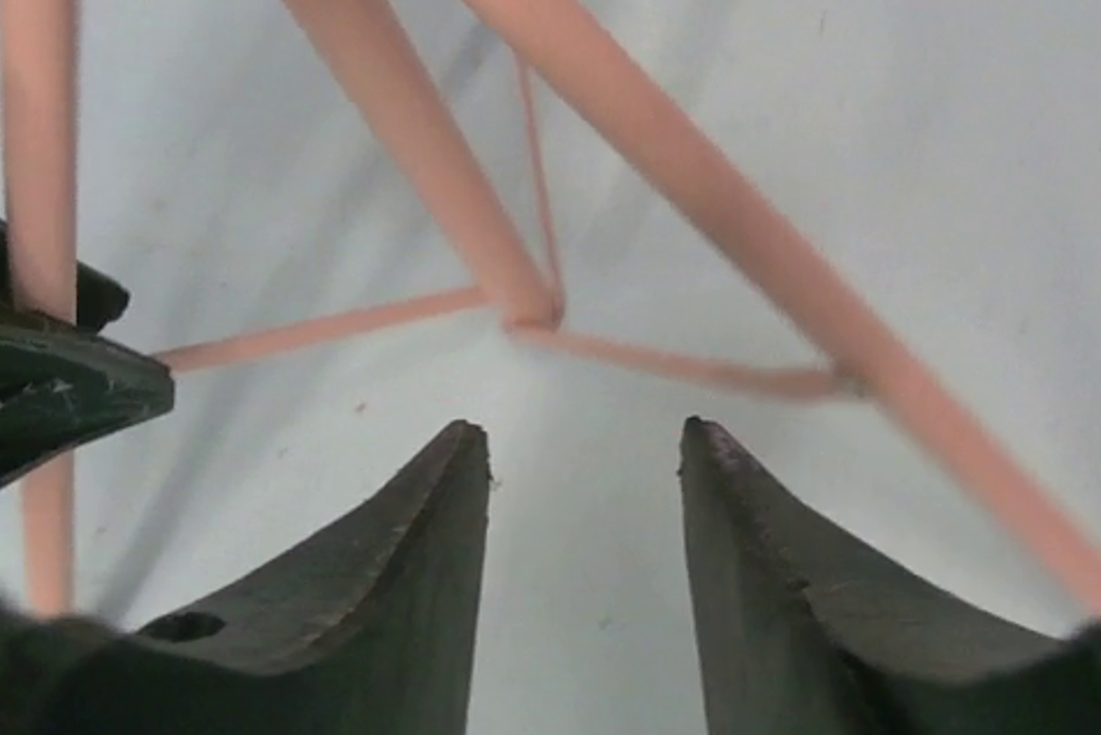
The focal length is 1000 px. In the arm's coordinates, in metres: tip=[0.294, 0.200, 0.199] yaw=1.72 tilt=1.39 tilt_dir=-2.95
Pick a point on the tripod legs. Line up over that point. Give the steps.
Tripod legs: pixel (640, 142)
Where the gripper would land: (745, 661)
Error right in the picture ≈ 0.011 m, after correcting for the viewing angle (in raw pixels, the point is left of the landing spot)
Error up in the picture ≈ 0.053 m
Picture right, in the arm's axes = (cos(yaw), sin(yaw)) = (cos(1.72), sin(1.72)) = (-0.149, 0.989)
Picture up, in the arm's axes = (-sin(yaw), cos(yaw)) = (-0.989, -0.149)
Move = error right × picture right + error up × picture up = 0.011 × (-0.149, 0.989) + 0.053 × (-0.989, -0.149) = (-0.054, 0.003) m
Target = tip + move = (0.294, 0.200) + (-0.054, 0.003) = (0.240, 0.203) m
Length of the move = √((-0.054)² + 0.003²) = 0.054 m
Already lined up (within 0.02 m)? 0.054 ≥ 0.02, so no
